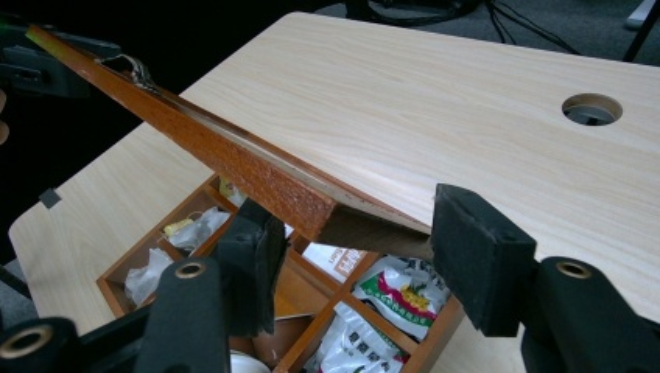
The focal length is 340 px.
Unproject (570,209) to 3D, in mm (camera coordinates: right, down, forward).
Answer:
(202, 19, 281)

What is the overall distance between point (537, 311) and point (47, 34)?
0.287 m

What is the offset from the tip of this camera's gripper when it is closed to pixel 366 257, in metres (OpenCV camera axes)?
(0.018, 0.045, 0.133)

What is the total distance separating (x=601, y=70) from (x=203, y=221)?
446 mm

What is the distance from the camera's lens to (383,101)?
42.7cm

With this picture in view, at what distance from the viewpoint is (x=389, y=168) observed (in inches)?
14.10

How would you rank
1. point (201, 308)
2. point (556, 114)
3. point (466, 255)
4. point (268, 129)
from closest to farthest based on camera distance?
point (201, 308) → point (466, 255) → point (556, 114) → point (268, 129)

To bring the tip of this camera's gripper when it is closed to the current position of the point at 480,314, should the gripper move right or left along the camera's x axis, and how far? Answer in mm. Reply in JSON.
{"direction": "right", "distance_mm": 23}

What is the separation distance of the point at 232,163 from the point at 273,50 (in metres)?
0.570

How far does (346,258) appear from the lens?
0.261m

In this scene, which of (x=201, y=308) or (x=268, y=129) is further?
(x=268, y=129)

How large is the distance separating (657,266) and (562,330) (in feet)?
0.899

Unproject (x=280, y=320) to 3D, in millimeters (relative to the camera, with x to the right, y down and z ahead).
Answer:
(-34, 94, 236)

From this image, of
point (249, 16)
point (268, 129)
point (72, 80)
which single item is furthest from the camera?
point (249, 16)

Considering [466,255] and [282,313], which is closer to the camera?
[466,255]

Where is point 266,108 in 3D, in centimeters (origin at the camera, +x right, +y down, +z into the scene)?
(-9.0, -11.3, 48.6)

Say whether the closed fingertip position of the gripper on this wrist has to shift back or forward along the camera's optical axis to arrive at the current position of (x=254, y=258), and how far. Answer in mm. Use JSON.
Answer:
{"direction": "back", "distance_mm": 46}

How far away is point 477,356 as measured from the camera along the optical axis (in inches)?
9.28

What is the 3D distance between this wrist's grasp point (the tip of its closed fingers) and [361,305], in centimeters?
13.4

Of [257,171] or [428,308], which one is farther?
[428,308]

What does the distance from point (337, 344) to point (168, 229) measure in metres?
0.197

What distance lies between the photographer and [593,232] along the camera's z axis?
0.265 meters

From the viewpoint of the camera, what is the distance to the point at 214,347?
0.151 feet

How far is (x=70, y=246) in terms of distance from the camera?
0.417m

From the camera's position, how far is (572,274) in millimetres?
63

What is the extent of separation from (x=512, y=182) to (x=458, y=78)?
0.168 metres

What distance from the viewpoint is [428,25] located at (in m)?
1.610
